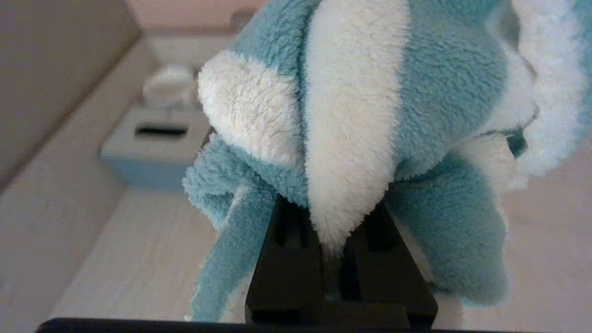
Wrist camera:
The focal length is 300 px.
Of the spot at [541, 288] and the spot at [78, 85], the more remote from the camera is the spot at [78, 85].
Of the spot at [546, 271] and the spot at [99, 53], the more remote from the camera is the spot at [99, 53].
The spot at [551, 262] appears at a camera distance of 0.370 meters.
From the viewpoint of this photo, the spot at [167, 315] is 0.381 meters away.
